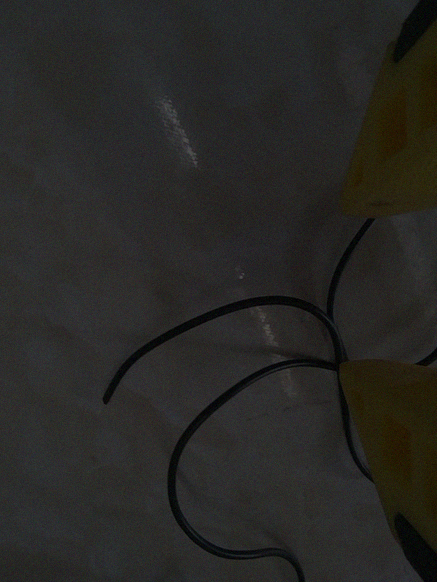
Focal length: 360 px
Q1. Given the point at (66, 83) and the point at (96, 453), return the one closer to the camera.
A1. the point at (66, 83)

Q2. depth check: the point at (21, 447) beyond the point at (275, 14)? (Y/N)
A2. Y

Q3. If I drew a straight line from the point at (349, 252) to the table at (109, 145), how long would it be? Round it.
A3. 0.10 metres

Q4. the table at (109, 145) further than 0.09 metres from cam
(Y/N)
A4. Y

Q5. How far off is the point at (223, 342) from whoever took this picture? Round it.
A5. 0.15 metres

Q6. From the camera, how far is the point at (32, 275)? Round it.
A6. 0.14 metres

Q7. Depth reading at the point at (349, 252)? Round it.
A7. 0.14 metres

